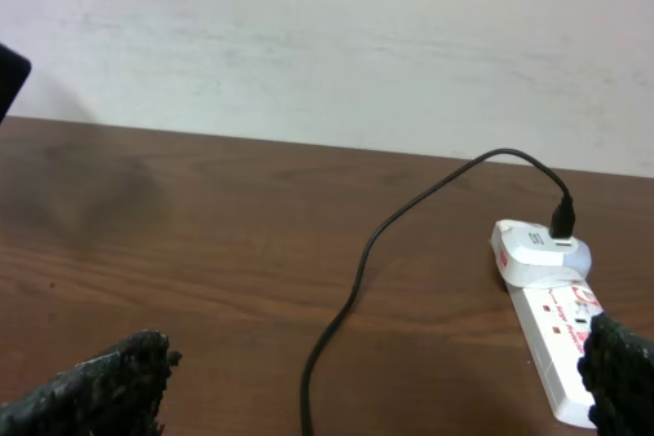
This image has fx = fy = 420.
(1) Which way to the black plug at (561, 232) from the tool tip, left or right?
Solution: Right
(2) Give me the side offset to the power strip at (543, 264), measured from the fingertips. I need it in millimetres.
Solution: 144 mm right
(3) Tool tip moves 100 mm along its heading. Still short of the black plug at (561, 232) afterwards? Yes or no?
Solution: Yes
